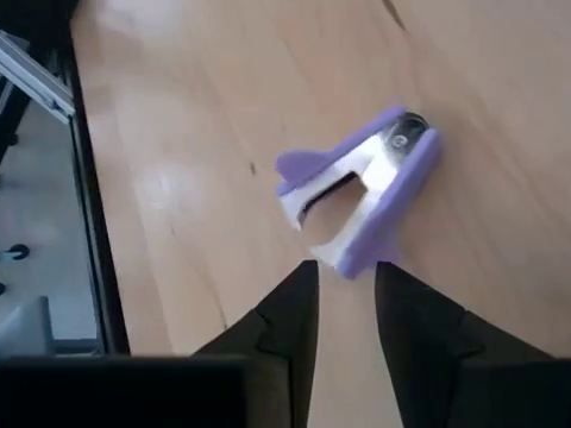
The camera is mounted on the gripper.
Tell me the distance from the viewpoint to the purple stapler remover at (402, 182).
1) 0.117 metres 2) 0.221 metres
1
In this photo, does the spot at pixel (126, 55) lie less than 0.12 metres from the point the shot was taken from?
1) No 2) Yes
1
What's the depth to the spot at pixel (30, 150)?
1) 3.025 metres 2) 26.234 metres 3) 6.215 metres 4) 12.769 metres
1
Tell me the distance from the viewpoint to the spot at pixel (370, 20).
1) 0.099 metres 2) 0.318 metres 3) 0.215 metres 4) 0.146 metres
4
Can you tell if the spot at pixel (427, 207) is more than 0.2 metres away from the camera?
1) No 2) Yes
1
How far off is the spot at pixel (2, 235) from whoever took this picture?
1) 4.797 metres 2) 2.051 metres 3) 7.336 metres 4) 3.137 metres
4
